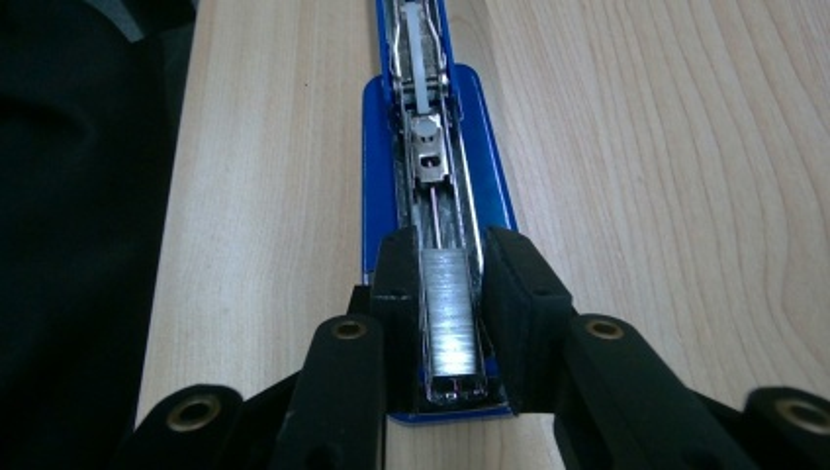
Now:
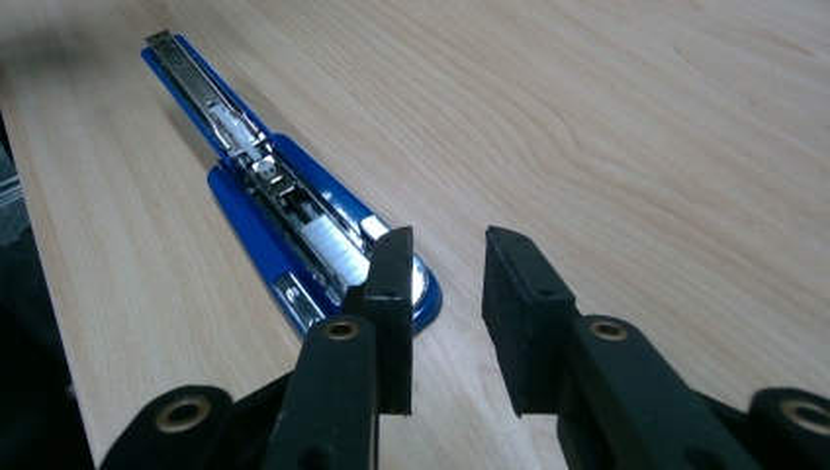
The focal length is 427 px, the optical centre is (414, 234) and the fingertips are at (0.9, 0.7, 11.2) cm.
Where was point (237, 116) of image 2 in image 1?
[429, 31]
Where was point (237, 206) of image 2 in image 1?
[377, 144]
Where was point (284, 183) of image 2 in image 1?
[436, 164]
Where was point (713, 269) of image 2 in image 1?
out of view
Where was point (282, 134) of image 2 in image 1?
[471, 66]
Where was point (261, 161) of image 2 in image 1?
[424, 118]
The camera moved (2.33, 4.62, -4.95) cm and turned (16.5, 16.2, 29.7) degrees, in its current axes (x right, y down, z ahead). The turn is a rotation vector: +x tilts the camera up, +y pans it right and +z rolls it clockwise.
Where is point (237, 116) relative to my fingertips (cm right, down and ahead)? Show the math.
In image 1: (429, 31)
Lens distortion: small
Corrected for the turn = (429, 31) rotated by (-16.5, -16.2, -29.7) degrees = (244, 204)
Shift in y = 204 - 116 = 88 px
Pixels from centre = 204 - 234 = -30 px
Depth = (focal length * move down - pixels from centre * move ahead) / shift = (427 * 4.62 - (-30) * (-4.95)) / 88 = (1972.74 - 148.5) / 88 = 1824.24 / 88 = 20.7 cm
Right of the camera = (x - centre x) * depth / focal length = (237 - 414) * 20.7 / 427 = -8.6 cm
Down from the camera = (y - centre y) * depth / focal length = (116 - 234) * 20.7 / 427 = -5.7 cm
From the fingertips = (right, down, depth) - fingertips = (-8.6, -5.7, 20.7) - (0.9, 0.7, 11.2) = (-9.5, -6.4, 9.5) cm
Between the fingers? no
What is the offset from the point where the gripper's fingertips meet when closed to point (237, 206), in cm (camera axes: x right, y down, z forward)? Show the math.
In image 1: (377, 144)
Lens distortion: small
Corrected for the turn = (377, 144) rotated by (-16.5, -16.2, -29.7) degrees = (244, 326)
Shift in y = 326 - 206 = 120 px
Pixels from centre = 326 - 234 = 92 px
Depth = (focal length * move down - pixels from centre * move ahead) / shift = (427 * 4.62 - 92 * (-4.95)) / 120 = (1972.74 - (-455.4)) / 120 = 2428.14 / 120 = 20.2 cm
Right of the camera = (x - centre x) * depth / focal length = (237 - 414) * 20.2 / 427 = -8.4 cm
Down from the camera = (y - centre y) * depth / focal length = (206 - 234) * 20.2 / 427 = -1.3 cm
From the fingertips = (right, down, depth) - fingertips = (-8.4, -1.3, 20.2) - (0.9, 0.7, 11.2) = (-9.3, -2.0, 9.0) cm
Between the fingers? no
